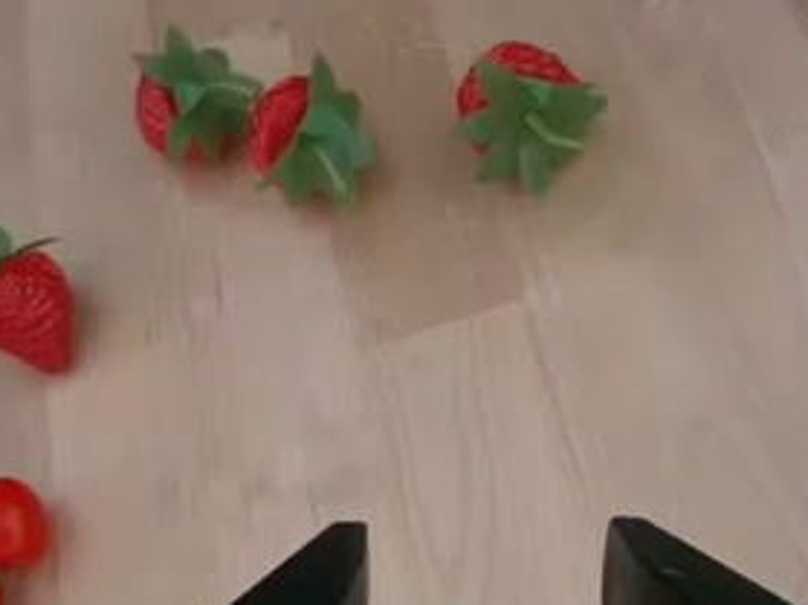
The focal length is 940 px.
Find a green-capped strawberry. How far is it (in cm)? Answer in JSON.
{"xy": [308, 140], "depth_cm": 25.4}
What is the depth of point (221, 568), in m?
0.241
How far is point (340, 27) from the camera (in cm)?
30.2
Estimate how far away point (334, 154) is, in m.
0.254
